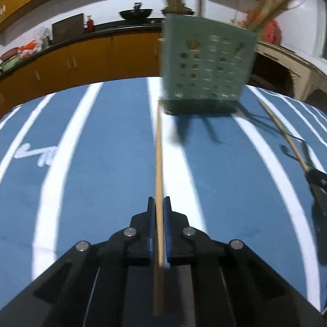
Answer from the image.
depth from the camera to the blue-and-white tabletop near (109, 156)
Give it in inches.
6.4 in
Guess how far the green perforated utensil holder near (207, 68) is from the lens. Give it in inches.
6.5 in
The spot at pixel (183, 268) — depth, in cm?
9.6 cm
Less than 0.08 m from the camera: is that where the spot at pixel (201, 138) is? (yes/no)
no
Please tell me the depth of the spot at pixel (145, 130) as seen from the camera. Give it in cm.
19.1 cm
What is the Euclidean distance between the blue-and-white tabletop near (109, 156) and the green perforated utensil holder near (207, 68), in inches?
6.4 in
